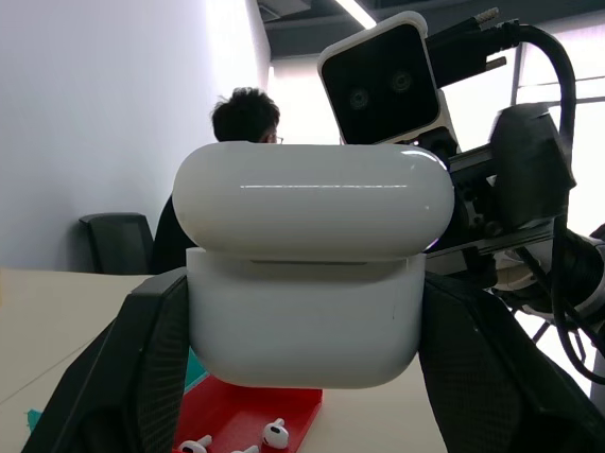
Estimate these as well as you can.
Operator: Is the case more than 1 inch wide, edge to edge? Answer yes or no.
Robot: Yes
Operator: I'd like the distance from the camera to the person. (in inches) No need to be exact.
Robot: 42 inches
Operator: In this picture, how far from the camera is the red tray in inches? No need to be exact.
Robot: 13 inches
